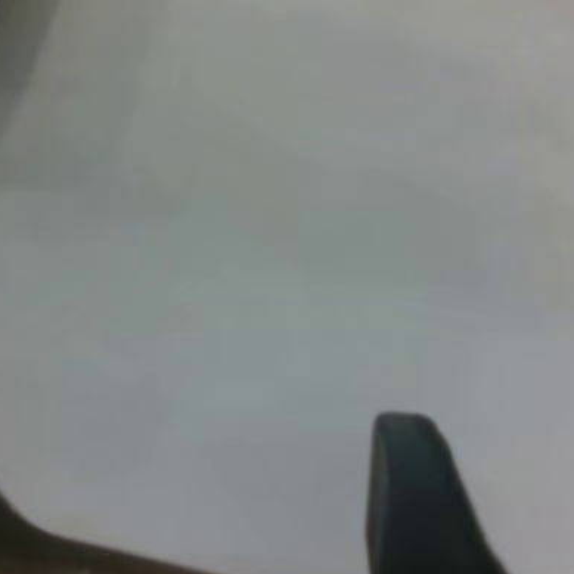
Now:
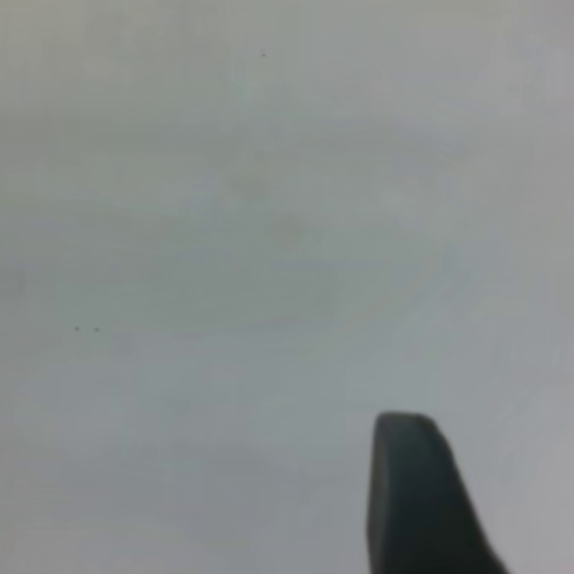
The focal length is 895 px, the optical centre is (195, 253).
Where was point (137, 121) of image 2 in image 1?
[324, 119]
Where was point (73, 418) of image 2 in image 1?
[215, 391]
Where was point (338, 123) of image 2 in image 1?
[524, 155]
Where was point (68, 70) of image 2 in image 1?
[267, 57]
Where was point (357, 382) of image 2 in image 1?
[492, 417]
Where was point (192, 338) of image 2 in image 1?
[338, 340]
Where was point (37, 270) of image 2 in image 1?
[205, 247]
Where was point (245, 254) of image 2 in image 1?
[405, 269]
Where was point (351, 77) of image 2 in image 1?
[548, 110]
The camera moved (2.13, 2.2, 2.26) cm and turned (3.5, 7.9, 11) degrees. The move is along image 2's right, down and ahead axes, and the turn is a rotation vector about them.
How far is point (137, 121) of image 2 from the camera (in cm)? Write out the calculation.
Same point in image 1: (324, 119)
Lens distortion: small
Corrected for the turn = (324, 119) rotated by (-3.5, -7.9, -11) degrees = (178, 165)
Disparity in y = 165 − 121 = 44 px
Pixels from centre = 165 − 253 = -88 px
Depth = (focal length × move down − pixels from centre × move ahead) ÷ disparity = (895 × 2.2 − (-88) × 2.26) ÷ 44 = (1969 − (-198.88)) ÷ 44 = 2167.88 ÷ 44 = 49.3 cm
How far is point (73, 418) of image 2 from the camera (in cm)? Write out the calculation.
Same point in image 1: (215, 391)
Lens distortion: small
Corrected for the turn = (215, 391) rotated by (-3.5, -7.9, -11) degrees = (123, 454)
Disparity in x = 123 − 73 = 50 px
Pixels from centre = 123 − 195 = -72 px
Depth = (focal length × move right − pixels from centre × move ahead) ÷ disparity = (895 × 2.13 − (-72) × 2.26) ÷ 50 = (1906.35 − (-162.72)) ÷ 50 = 2069.07 ÷ 50 = 41.4 cm
